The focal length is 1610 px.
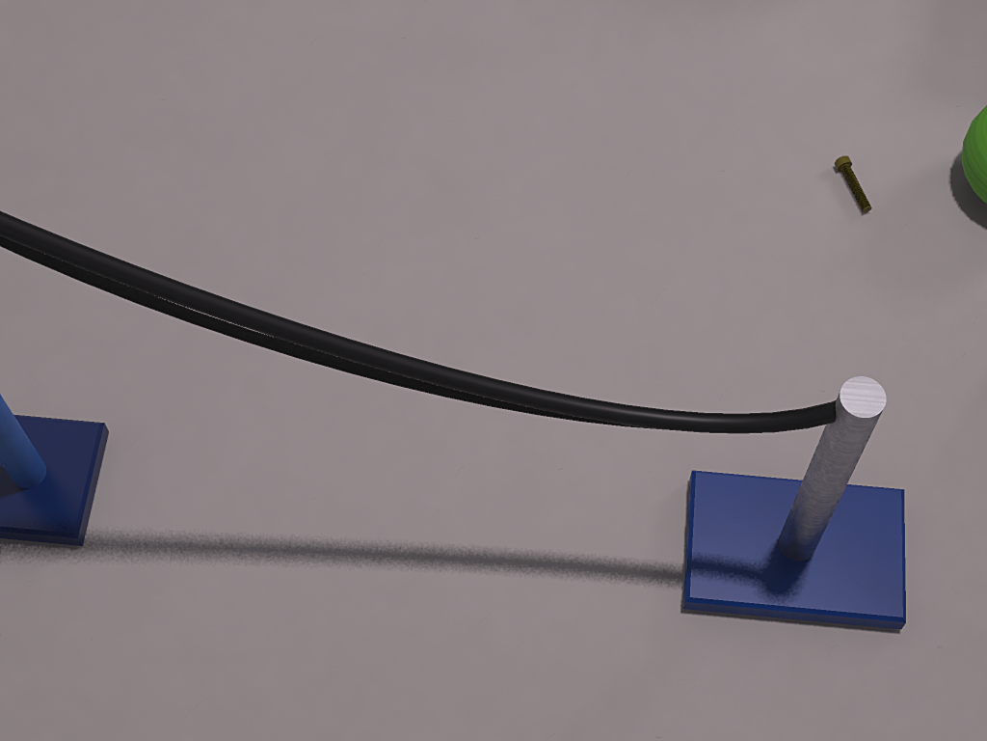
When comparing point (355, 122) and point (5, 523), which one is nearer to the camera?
point (5, 523)

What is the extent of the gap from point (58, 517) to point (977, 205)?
0.542 meters

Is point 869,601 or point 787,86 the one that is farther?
point 787,86

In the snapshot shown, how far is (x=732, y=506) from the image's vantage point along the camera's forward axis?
0.834 meters

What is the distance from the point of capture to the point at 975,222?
928 millimetres

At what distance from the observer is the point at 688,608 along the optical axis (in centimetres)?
82.1

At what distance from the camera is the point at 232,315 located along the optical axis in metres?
0.657

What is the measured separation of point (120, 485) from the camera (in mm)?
857

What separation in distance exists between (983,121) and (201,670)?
51.6cm

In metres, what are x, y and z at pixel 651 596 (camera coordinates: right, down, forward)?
(0.081, 0.116, 0.827)

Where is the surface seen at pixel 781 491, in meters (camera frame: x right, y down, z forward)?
(0.149, 0.063, 0.837)

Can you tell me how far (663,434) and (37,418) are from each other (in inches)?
13.18

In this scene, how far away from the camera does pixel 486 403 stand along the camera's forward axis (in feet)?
2.324

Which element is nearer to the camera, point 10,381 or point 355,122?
point 10,381

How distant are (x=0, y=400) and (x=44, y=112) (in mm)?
263

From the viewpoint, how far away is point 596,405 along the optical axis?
0.705m

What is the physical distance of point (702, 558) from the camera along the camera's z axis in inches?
32.32
